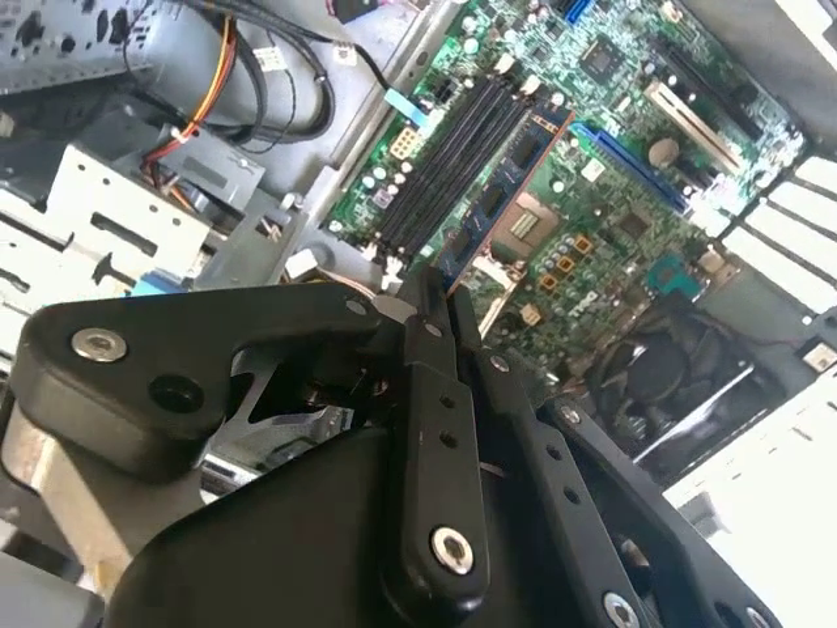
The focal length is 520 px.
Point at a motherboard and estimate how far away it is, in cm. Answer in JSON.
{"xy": [675, 140], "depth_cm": 34.7}
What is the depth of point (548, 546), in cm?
7.1
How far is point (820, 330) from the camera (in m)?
0.279
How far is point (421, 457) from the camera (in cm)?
7.4
